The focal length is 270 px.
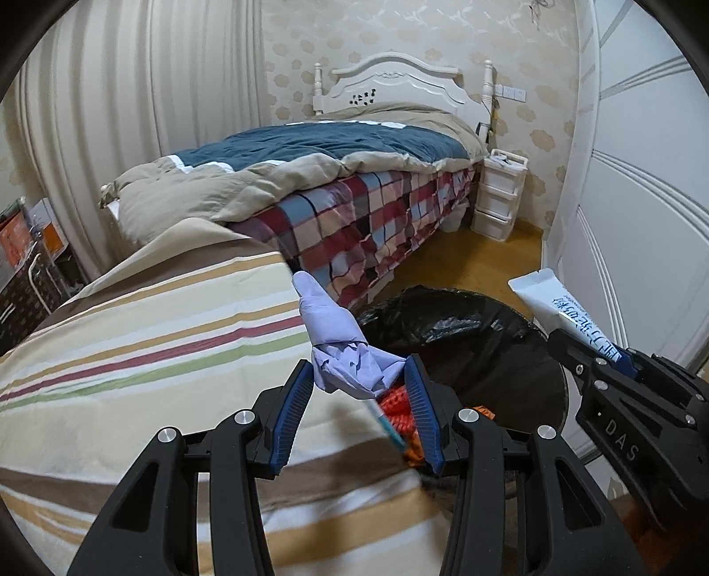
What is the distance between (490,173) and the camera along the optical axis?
1.434 meters

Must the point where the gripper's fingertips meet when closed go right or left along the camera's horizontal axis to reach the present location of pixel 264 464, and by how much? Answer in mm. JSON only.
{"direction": "left", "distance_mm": 25}

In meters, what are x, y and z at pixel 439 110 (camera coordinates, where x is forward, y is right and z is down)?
(1.443, 0.561, -1.257)

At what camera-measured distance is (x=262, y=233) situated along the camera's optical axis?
1.487ft

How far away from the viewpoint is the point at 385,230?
2.664 ft

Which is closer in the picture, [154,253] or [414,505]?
[414,505]

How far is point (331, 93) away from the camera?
1967 millimetres

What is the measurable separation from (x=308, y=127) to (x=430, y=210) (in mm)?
906

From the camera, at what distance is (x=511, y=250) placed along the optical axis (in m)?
1.558

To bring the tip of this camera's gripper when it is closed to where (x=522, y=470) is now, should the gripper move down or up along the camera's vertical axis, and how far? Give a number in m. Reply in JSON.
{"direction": "down", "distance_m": 0.018}

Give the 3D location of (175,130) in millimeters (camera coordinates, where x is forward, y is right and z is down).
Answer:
(1346, -1289, -1192)

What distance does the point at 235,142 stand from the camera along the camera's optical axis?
1.046m

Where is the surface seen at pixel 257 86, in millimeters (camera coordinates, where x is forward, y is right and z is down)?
(1735, -868, -1854)

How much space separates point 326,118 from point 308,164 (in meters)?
1.733

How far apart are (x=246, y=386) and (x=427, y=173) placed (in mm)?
943

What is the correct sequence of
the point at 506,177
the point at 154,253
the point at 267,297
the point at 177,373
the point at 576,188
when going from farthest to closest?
the point at 506,177 → the point at 576,188 → the point at 154,253 → the point at 267,297 → the point at 177,373

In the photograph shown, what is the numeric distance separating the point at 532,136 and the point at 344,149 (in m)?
1.645

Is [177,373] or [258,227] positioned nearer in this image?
[177,373]

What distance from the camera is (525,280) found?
0.546 feet

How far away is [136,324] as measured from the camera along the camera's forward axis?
22.3 centimetres

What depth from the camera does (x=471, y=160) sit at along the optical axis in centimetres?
124.9

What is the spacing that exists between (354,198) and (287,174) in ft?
0.709

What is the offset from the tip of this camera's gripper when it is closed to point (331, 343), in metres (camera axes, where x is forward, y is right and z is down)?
(-0.015, -0.010, -0.015)

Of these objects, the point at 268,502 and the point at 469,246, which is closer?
the point at 268,502

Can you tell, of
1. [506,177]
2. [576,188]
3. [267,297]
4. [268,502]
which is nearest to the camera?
[268,502]

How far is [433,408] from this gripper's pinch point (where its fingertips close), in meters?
0.055

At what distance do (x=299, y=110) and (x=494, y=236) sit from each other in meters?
2.109
